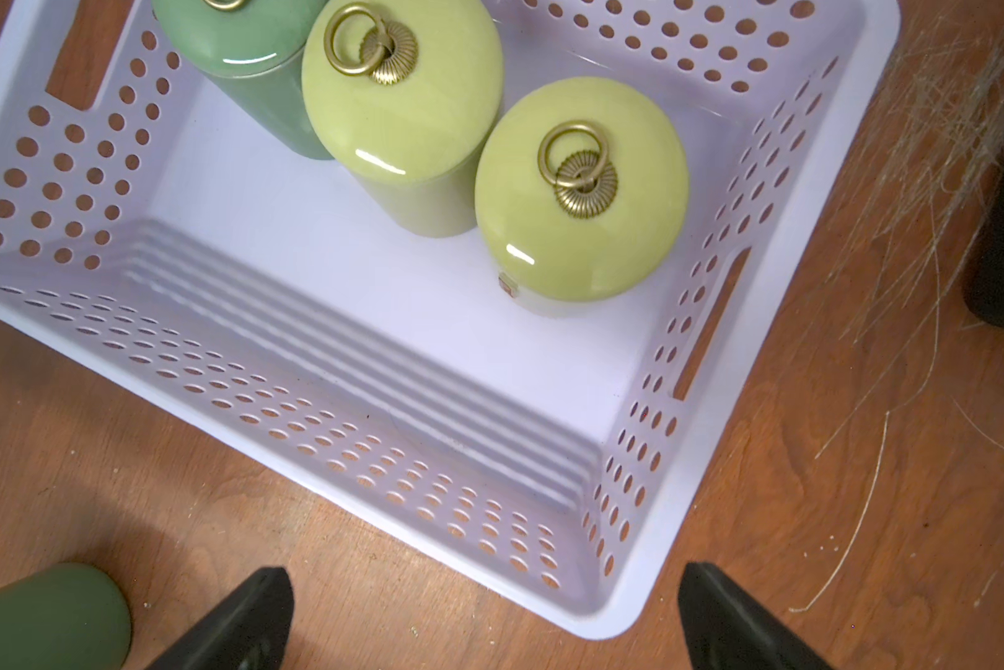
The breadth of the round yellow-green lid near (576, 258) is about 7.7 centimeters.
